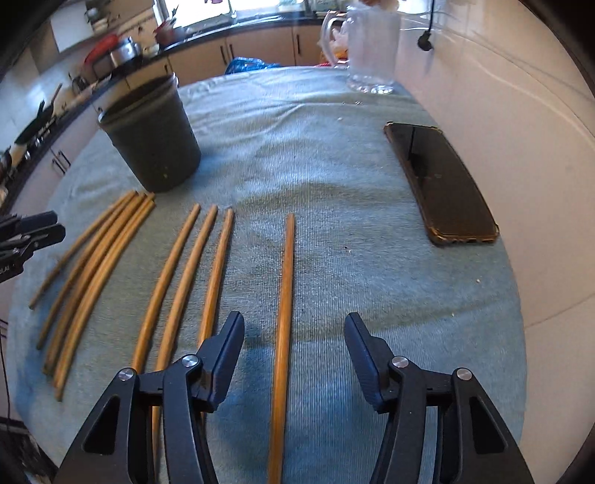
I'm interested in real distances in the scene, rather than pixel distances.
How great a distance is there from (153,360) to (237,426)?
2.90 inches

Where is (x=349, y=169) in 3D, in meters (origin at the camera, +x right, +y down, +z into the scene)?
(0.050, -0.078, 0.189)

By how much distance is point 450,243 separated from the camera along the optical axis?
0.149 metres

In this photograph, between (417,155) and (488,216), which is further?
(417,155)

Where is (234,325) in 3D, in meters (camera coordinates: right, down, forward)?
(-0.029, 0.033, 0.106)

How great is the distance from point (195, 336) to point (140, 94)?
0.184 m

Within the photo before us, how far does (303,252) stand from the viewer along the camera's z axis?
156mm

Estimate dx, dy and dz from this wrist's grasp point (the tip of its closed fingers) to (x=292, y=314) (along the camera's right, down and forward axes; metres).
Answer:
(-0.002, -0.002, 0.008)

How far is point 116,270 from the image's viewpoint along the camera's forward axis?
0.528 feet

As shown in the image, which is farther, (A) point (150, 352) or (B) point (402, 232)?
(B) point (402, 232)

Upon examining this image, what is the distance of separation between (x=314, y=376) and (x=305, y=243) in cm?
8.7

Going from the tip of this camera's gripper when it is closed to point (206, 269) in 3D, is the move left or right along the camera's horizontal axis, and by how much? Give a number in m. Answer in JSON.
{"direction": "left", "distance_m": 0.063}

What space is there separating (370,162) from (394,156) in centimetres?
3.2

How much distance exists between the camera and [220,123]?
247 millimetres

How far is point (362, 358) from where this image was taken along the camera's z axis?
87 millimetres

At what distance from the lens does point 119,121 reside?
114 millimetres

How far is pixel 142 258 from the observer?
16.4 centimetres

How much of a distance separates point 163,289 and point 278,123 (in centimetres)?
21.2

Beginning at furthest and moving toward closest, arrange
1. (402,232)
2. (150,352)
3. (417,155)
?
(417,155) > (402,232) > (150,352)

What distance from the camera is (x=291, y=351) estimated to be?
127 millimetres

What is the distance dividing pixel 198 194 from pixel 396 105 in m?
0.291

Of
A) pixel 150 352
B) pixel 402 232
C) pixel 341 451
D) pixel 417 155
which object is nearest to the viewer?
pixel 341 451

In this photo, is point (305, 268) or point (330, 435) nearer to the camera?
point (330, 435)

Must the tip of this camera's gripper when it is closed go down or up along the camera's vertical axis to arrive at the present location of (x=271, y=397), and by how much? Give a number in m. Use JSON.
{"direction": "down", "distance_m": 0.045}

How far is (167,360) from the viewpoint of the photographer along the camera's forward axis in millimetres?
124

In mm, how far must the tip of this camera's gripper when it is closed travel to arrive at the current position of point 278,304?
17

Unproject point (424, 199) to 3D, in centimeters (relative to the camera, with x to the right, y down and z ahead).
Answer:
(10.9, -4.8, 16.3)
